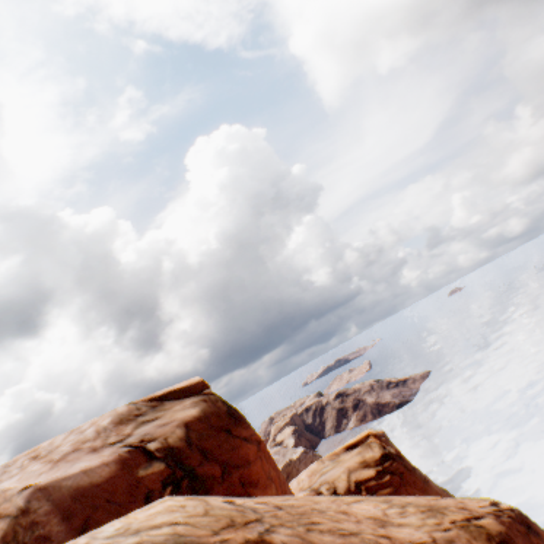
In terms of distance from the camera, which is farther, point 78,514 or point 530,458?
point 530,458

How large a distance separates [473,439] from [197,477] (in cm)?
7813

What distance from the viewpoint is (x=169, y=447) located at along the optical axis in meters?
14.6

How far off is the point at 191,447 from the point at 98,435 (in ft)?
9.98

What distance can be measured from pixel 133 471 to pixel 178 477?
1.20 meters

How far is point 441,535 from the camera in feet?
31.4

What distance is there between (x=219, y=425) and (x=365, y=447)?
20.0m

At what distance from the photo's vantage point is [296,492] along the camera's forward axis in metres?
31.5

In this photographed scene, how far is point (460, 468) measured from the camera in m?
73.0

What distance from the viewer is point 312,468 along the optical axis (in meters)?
33.8

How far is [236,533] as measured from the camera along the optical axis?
819 centimetres

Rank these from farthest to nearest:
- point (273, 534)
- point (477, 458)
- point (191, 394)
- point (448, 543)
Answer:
point (477, 458) > point (191, 394) > point (448, 543) > point (273, 534)

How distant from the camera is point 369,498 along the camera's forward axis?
488 inches

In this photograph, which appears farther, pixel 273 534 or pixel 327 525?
pixel 327 525

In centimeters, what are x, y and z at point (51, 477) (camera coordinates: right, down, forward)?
(-517, 474, 1187)

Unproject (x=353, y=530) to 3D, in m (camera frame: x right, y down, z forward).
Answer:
(1.54, 4.72, 9.41)

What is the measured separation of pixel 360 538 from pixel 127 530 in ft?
12.9

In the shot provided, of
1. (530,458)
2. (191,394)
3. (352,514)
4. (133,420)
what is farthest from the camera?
(530,458)

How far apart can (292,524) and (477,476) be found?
68.8 metres

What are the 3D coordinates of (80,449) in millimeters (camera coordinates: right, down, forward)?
(-5563, 5071, 14592)

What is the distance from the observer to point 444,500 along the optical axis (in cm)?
1254

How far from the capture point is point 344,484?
30.0 metres

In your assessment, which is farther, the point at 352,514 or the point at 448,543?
the point at 352,514
